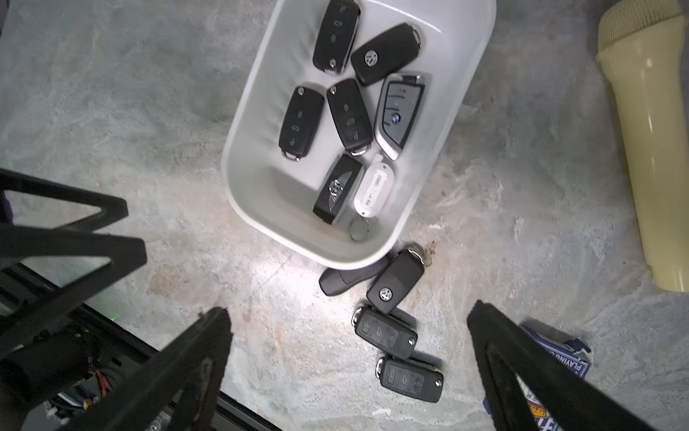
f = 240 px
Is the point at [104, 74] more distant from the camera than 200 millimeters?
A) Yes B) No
A
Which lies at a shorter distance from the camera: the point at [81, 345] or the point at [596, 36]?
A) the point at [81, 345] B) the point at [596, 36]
B
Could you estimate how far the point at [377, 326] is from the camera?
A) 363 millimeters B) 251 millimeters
B
